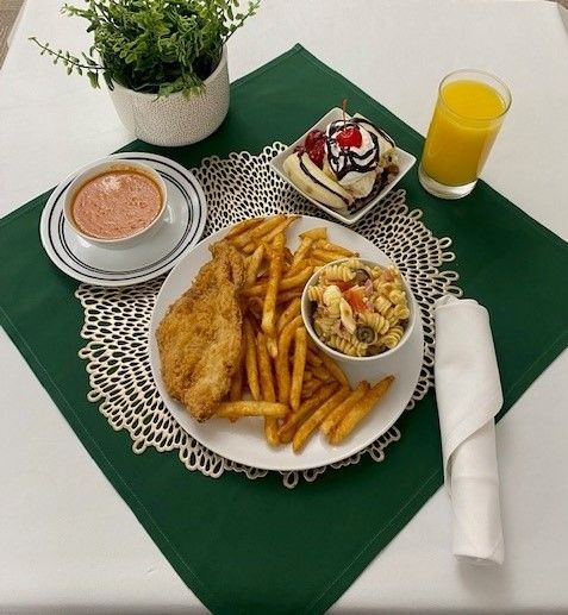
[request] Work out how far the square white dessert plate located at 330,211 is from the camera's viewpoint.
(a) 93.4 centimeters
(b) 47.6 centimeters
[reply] (a)
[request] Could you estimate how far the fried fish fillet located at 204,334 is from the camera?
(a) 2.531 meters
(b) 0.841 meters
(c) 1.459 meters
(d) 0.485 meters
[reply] (b)
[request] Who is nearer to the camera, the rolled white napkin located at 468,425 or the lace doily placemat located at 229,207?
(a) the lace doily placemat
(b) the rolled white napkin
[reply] (b)
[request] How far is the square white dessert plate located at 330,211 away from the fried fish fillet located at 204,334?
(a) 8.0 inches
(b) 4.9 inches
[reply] (a)
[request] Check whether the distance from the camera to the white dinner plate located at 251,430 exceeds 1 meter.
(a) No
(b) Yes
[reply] (a)
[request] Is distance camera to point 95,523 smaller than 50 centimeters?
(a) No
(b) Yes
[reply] (a)
